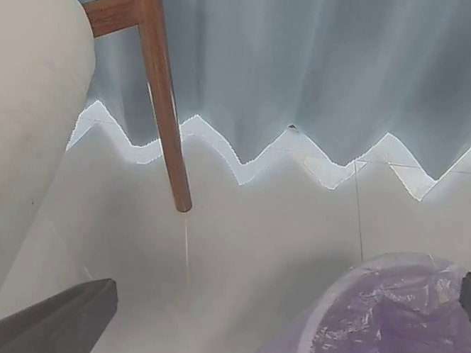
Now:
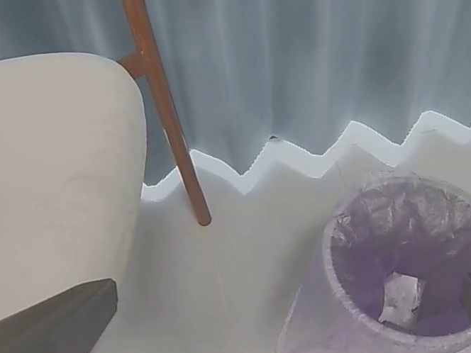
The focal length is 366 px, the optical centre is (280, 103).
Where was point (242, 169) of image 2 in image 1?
[245, 156]
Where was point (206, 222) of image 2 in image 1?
[184, 208]
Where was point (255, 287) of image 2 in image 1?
[217, 306]
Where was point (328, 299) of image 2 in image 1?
out of view
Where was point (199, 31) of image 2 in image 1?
out of view
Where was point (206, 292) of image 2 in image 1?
[159, 293]
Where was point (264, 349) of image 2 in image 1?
out of view
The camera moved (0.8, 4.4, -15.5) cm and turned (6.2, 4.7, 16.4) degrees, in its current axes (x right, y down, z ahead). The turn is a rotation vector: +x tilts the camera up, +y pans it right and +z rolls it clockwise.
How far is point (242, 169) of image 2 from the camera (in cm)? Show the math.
Match in image 1: (245, 156)
Lens distortion: small
Without the rotation = (245, 156) rotated by (-6.2, -4.7, -16.4) degrees = (236, 210)
Disparity in y = 210 - 169 = 41 px
Pixels from centre = 210 - 103 = 107 px
Depth = (focal length × move down - pixels from centre × move ahead) / disparity = (366 × 4.4 - 107 × (-15.5)) / 41 = (1610.4 - (-1658.5)) / 41 = 3268.9 / 41 = 79.7 cm
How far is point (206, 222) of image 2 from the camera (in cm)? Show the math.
Match in image 1: (184, 208)
Lens distortion: small
Without the rotation = (184, 208) rotated by (-6.2, -4.7, -16.4) degrees = (189, 284)
Disparity in y = 284 - 222 = 62 px
Pixels from centre = 284 - 103 = 181 px
Depth = (focal length × move down - pixels from centre × move ahead) / disparity = (366 × 4.4 - 181 × (-15.5)) / 62 = (1610.4 - (-2805.5)) / 62 = 4415.9 / 62 = 71.2 cm
